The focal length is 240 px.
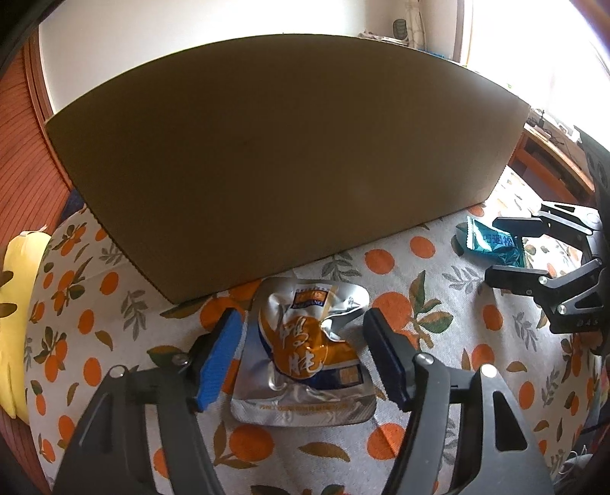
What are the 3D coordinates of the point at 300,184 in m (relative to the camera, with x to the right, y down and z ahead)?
(-0.001, -0.027, 0.091)

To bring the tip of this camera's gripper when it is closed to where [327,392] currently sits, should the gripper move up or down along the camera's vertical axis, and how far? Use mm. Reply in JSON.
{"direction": "down", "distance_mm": 26}

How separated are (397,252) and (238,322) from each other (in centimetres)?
11.1

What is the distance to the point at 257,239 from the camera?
10.9 cm

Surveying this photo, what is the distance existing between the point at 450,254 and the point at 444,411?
5.23 inches

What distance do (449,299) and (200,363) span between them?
14.4 cm

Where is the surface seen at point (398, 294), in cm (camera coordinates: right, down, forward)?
(5.8, 2.5, 13.2)

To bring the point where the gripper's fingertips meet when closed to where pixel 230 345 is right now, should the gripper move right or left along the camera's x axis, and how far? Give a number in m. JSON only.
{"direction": "left", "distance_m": 0.032}

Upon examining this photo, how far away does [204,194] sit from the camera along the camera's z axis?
3.02 inches

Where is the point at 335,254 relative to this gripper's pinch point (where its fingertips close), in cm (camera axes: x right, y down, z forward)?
(2.1, -3.4, 2.0)

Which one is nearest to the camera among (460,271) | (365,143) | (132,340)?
(365,143)

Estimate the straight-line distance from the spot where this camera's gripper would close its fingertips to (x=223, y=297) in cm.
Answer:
4.8

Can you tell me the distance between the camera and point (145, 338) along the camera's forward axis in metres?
0.11

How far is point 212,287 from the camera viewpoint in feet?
0.41

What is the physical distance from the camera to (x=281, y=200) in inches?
3.71

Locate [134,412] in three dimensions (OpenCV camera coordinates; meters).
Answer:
(-0.056, 0.053, 0.049)

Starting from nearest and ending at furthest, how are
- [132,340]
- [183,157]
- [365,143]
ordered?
1. [183,157]
2. [365,143]
3. [132,340]

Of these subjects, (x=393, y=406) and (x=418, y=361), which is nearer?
(x=418, y=361)

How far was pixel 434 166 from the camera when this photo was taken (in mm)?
114

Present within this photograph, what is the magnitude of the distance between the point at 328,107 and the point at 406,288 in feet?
0.37

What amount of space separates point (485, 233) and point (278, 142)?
181 mm

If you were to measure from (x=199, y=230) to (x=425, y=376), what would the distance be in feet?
0.33

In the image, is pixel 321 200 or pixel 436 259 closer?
pixel 321 200

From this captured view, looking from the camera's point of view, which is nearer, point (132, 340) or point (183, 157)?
point (183, 157)

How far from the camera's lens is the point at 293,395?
89mm

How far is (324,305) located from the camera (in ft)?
0.36

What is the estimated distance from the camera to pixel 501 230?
0.482 ft
